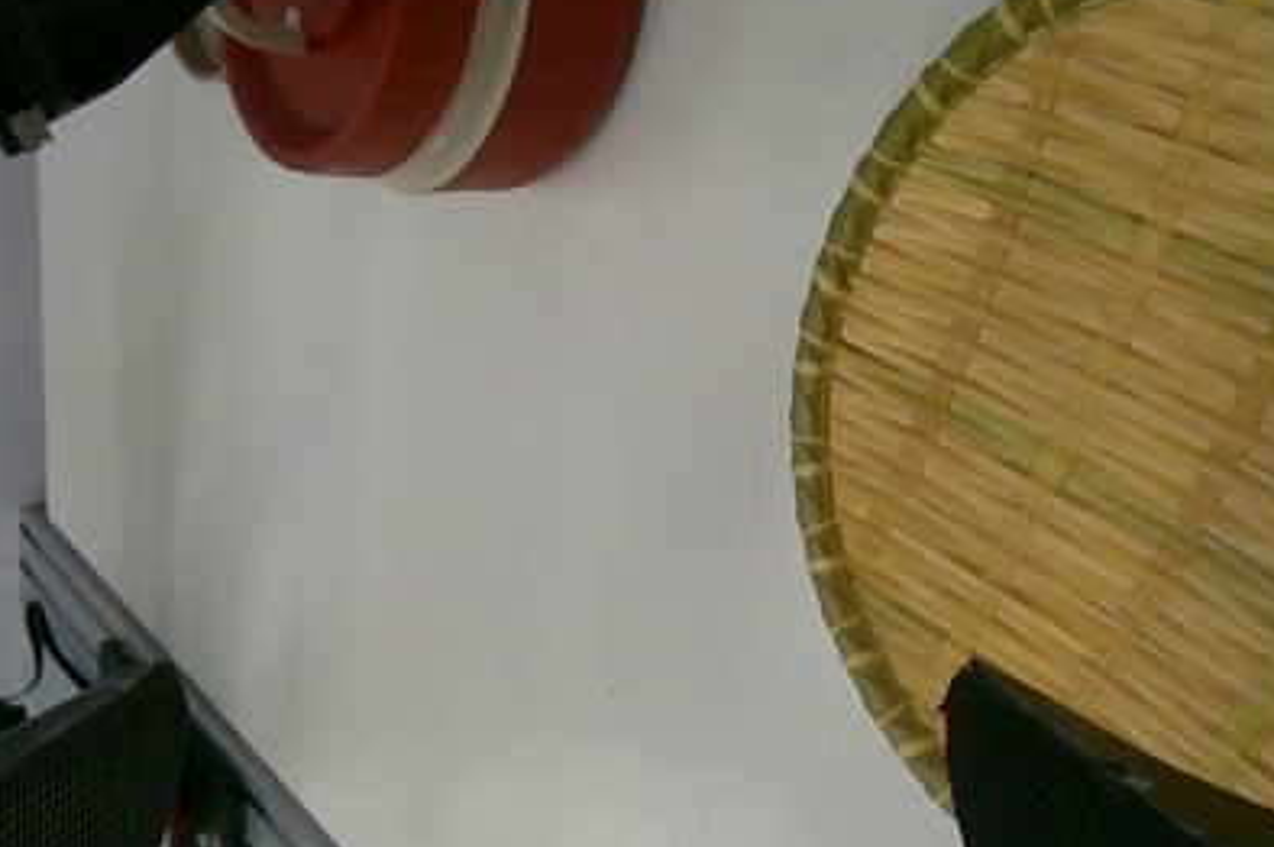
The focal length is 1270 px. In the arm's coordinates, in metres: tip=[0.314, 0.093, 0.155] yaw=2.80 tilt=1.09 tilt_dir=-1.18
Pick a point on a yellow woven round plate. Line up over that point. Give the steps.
Yellow woven round plate: pixel (1210, 415)
Going straight down, the gripper lands at: (1139, 554)
Offset right in the image: about 0.011 m
Offset up in the image: about 0.026 m
Image right, in the arm's axes = (cos(yaw), sin(yaw)) = (cos(2.80), sin(2.80)) = (-0.942, 0.335)
Image up, in the arm's axes = (-sin(yaw), cos(yaw)) = (-0.335, -0.942)
Move = offset right * image right + offset up * image up = 0.011 * (-0.942, 0.335) + 0.026 * (-0.335, -0.942) = (-0.019, -0.021) m
Target = tip + move = (0.314, 0.093) + (-0.019, -0.021) = (0.295, 0.072) m
Distance to move = sqrt((-0.019)^2 + (-0.021)^2) = 0.028 m
Lined up already (within 0.02 m)? 0.028 >= 0.02, so no
